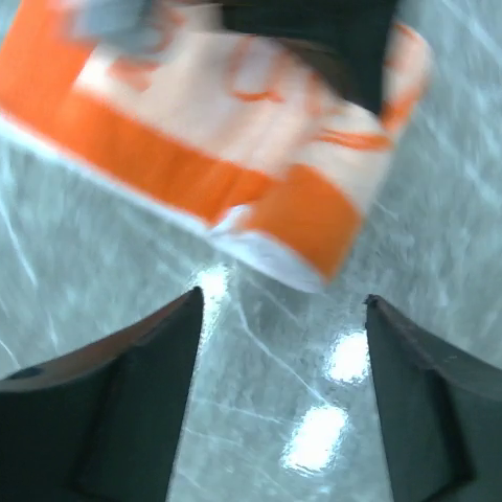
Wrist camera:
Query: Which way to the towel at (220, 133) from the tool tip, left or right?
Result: left
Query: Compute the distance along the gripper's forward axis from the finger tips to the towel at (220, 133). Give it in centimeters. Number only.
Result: 16.8
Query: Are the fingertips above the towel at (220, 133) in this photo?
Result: no
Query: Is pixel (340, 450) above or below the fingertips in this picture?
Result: below
